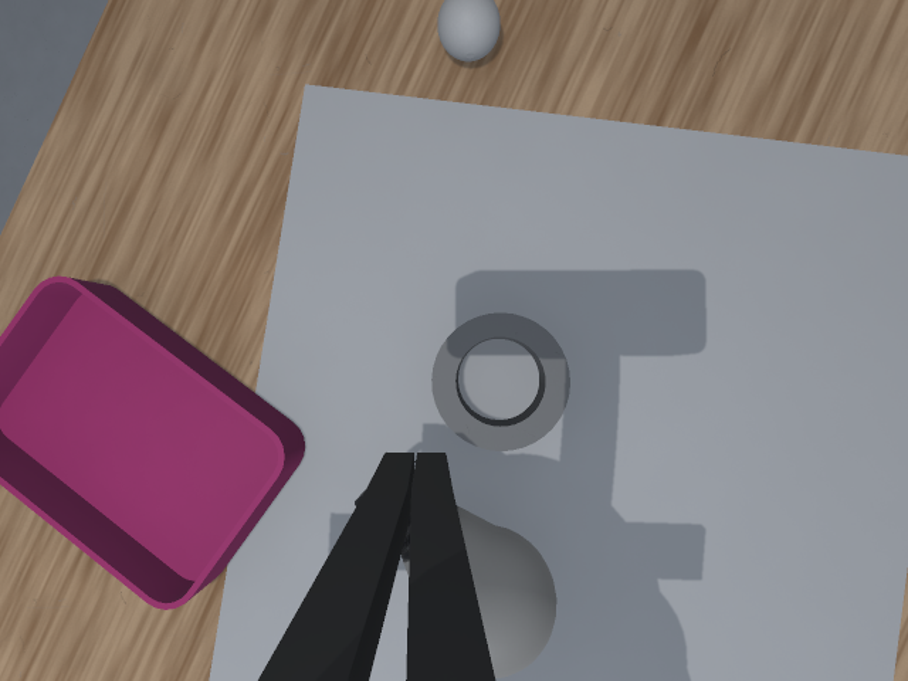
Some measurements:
Do you know how far the fingertips are from the bulb located at [468, 27] in millimetres? Format: JSON
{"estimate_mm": 156}

Which vertical adjustment, up or down in the camera picture, aims the jaws straight at point [327, 153]? Format: JSON
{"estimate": "up"}

Should the TCP slide left or right to align with the roll of tape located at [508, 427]? Format: JSON
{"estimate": "right"}

Which is nearer to the fingers' tips: point [891, 48] or the tray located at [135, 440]? Format: JSON
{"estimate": "tray"}

How far to go forward till I'm level with the roll of tape in millimetres? Format: JSON
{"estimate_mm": 31}

From where this photo was taken, how far away is point [327, 153] in millimetres? Format: JSON
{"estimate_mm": 201}

Fingertips: closer than 430 mm to point [867, 216]? Format: JSON
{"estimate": true}

